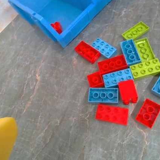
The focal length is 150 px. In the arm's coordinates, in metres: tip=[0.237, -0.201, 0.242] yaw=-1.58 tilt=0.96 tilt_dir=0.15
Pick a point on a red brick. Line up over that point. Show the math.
Red brick: at (112, 114)
Going straight down, the gripper lands at: (118, 140)
Offset right in the image ≈ -0.007 m
Offset up in the image ≈ 0.048 m
Image right, in the arm's axes = (cos(yaw), sin(yaw)) = (cos(-1.58), sin(-1.58)) = (-0.009, -1.000)
Image up, in the arm's axes = (-sin(yaw), cos(yaw)) = (1.000, -0.009)
Move = offset right × image right + offset up × image up = -0.007 × (-0.009, -1.000) + 0.048 × (1.000, -0.009) = (0.048, 0.007) m
New position = tip + move = (0.237, -0.201) + (0.048, 0.007) = (0.285, -0.194) m
Distance to move = √(0.048² + 0.007²) = 0.049 m
Lined up before moving (within 0.02 m)? 0.049 ≥ 0.02, so no
